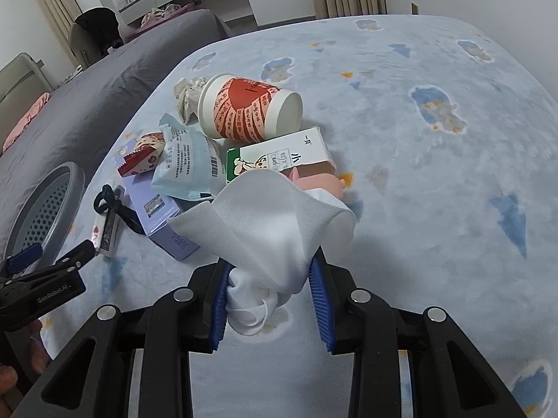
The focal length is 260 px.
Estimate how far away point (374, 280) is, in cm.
14.6
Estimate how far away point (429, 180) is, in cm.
17.6
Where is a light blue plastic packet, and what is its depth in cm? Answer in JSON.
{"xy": [189, 170], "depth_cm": 19.4}
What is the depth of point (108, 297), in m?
0.188
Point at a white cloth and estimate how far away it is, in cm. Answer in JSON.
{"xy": [268, 227], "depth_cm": 10.8}
